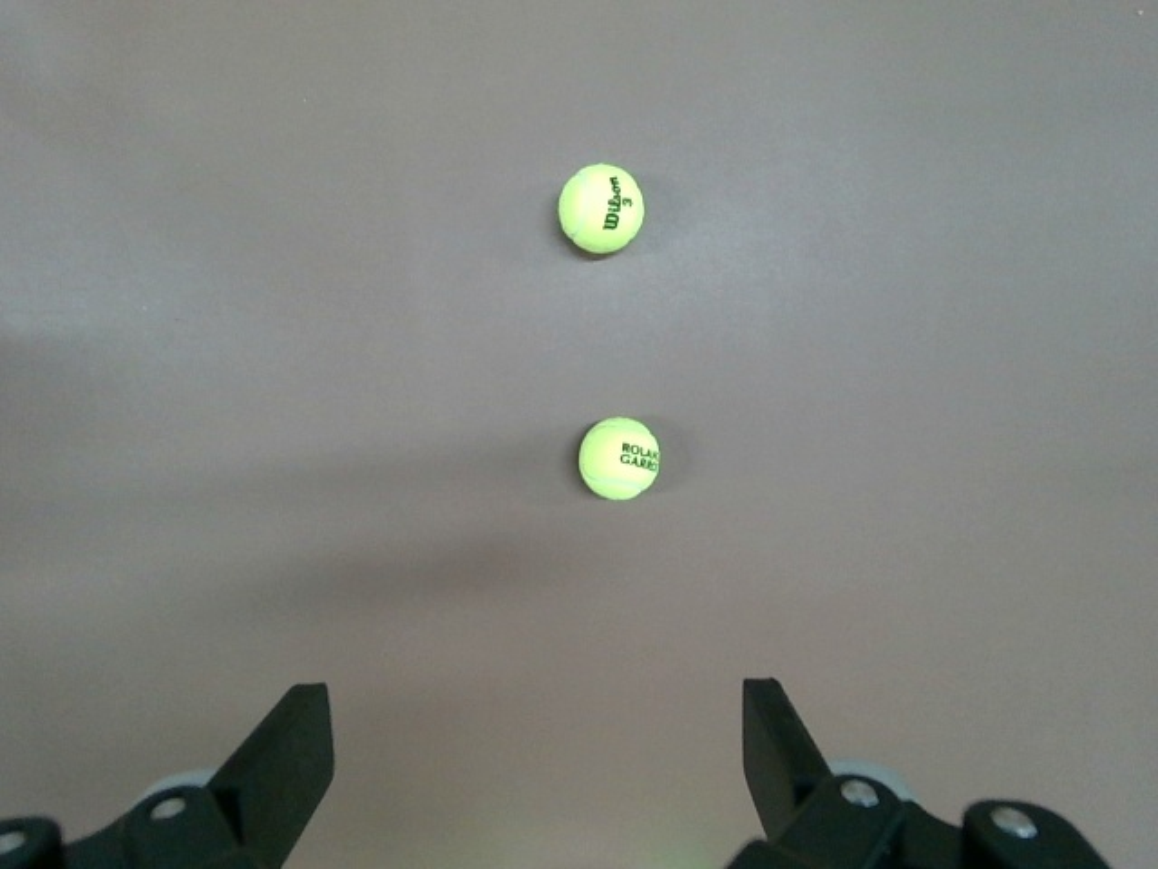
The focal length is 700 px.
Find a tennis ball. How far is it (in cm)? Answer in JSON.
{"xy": [601, 200], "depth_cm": 53.7}
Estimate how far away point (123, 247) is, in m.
0.589
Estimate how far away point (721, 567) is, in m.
0.642
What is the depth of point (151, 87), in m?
0.571
